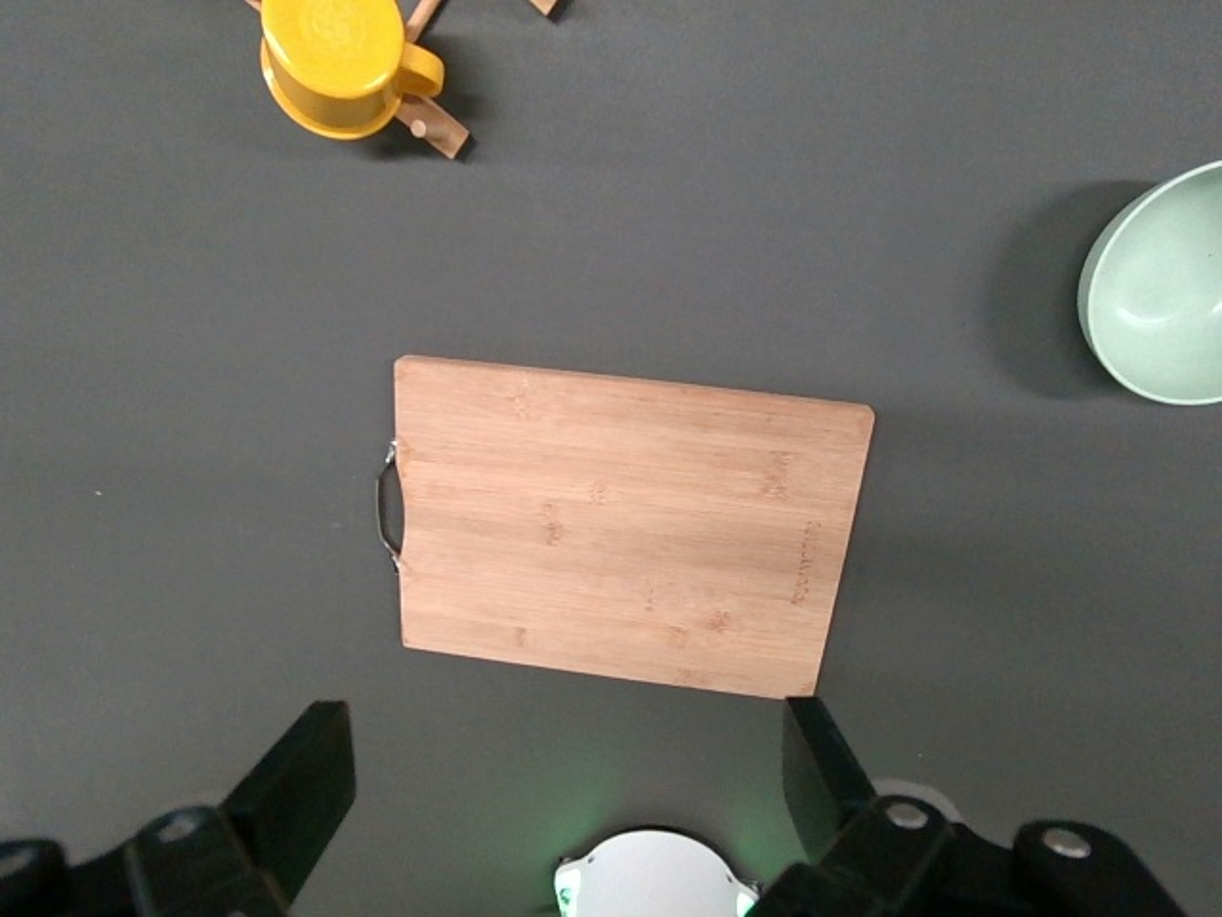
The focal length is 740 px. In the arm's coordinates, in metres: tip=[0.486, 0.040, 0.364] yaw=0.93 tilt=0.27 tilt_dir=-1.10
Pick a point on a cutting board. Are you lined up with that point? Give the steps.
Cutting board: pixel (638, 530)
Spot straight below the gripper: (663, 387)
Gap right in the picture ≈ -0.018 m
Gap up in the picture ≈ -0.106 m
Picture right, in the arm's axes = (cos(yaw), sin(yaw)) = (cos(0.93), sin(0.93)) = (0.598, 0.802)
Picture up, in the arm's axes = (-sin(yaw), cos(yaw)) = (-0.802, 0.598)
Move = gap right · picture right + gap up · picture up = -0.018 · (0.598, 0.802) + (-0.106) · (-0.802, 0.598) = (0.074, -0.078) m
Goal = tip + move = (0.486, 0.040) + (0.074, -0.078) = (0.560, -0.038) m
Distance to move = √(0.074² + (-0.078)²) = 0.108 m
Lined up (within 0.02 m)? 0.108 ≥ 0.02, so no
